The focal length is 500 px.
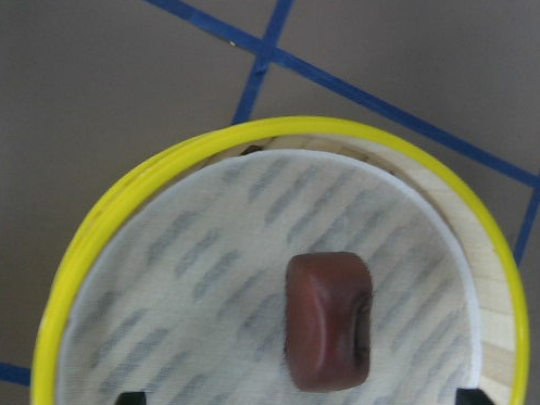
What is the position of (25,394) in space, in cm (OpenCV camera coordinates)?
(-13.9, 10.9, 27.9)

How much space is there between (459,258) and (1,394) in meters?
0.26

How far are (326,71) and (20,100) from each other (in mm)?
188

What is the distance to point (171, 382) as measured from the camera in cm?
22.0

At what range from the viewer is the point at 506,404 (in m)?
0.24

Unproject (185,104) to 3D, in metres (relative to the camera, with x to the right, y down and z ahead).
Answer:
(-0.051, -0.059, 0.306)

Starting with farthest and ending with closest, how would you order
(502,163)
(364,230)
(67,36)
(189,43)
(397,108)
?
(502,163) > (397,108) > (189,43) > (67,36) > (364,230)

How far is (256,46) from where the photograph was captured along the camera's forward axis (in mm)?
321

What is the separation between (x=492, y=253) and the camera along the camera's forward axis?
0.781ft

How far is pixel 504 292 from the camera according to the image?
241mm

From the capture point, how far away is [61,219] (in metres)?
0.28

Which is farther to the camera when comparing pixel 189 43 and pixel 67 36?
pixel 189 43

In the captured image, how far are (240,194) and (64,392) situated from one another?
0.11 metres

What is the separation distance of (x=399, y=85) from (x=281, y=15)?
0.313 feet

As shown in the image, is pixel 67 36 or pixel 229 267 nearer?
pixel 229 267

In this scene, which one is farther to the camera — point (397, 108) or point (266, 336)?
point (397, 108)

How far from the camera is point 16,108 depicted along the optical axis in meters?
0.28

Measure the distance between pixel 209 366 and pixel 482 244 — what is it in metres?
0.14

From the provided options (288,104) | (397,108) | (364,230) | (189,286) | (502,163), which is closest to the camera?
(189,286)

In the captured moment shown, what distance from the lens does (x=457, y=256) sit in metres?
0.26

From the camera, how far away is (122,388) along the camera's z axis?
0.21m

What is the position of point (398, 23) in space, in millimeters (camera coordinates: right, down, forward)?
(89, -124, 354)

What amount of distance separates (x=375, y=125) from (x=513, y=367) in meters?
0.18
